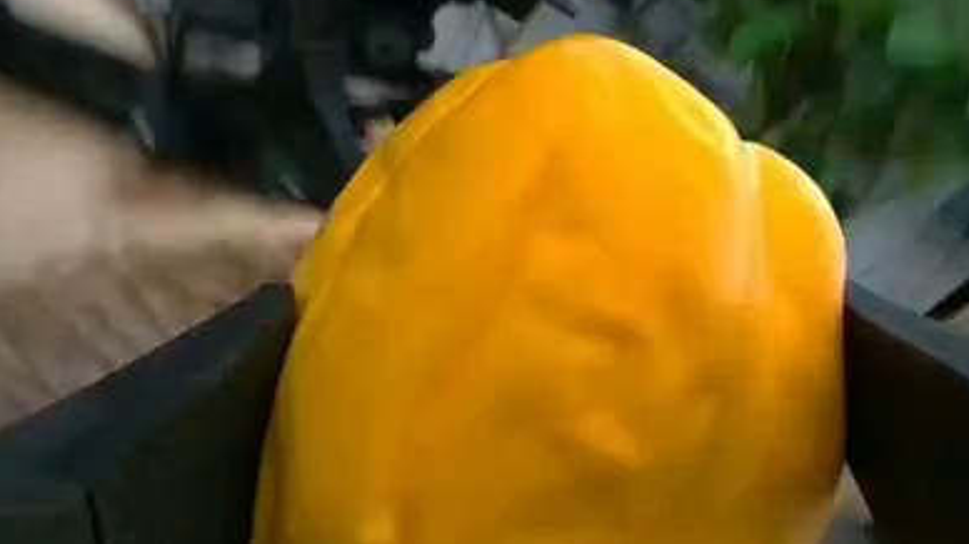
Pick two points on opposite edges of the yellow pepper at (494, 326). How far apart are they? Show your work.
Real size ~ 6.4 cm
Opposite edges: (299, 324), (841, 332)
Size in the image = sqrt((841 - 299)**2 + (332 - 324)**2) = 542 px
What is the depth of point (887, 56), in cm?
39.1
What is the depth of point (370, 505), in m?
0.083
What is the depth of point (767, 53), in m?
0.441
